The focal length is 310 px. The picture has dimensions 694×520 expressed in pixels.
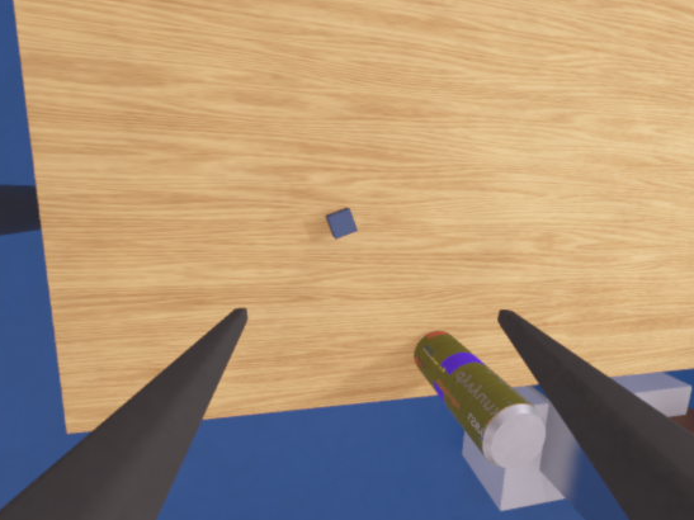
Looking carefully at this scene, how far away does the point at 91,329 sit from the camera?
0.29 metres

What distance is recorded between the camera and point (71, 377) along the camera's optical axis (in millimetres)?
293

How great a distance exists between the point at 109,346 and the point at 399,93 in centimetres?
36.2

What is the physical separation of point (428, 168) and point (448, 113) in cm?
5.8

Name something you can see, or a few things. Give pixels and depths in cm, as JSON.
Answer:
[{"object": "can", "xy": [481, 401], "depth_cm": 24.3}, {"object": "block", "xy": [341, 223], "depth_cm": 28.6}]

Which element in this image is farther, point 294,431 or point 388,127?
point 294,431

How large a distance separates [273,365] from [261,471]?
131.7 cm

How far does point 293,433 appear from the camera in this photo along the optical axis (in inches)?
53.02

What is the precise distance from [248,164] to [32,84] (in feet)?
0.56

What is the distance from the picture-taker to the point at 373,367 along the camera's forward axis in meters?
0.35

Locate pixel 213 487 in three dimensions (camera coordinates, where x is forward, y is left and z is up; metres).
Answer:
(1.330, 0.543, -0.927)

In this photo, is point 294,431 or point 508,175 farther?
point 294,431

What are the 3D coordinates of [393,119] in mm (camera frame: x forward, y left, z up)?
(296, -47, 138)

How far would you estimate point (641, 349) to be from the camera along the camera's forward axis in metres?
0.42

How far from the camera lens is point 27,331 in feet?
3.53

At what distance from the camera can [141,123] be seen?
259mm

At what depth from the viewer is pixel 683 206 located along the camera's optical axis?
0.39 metres
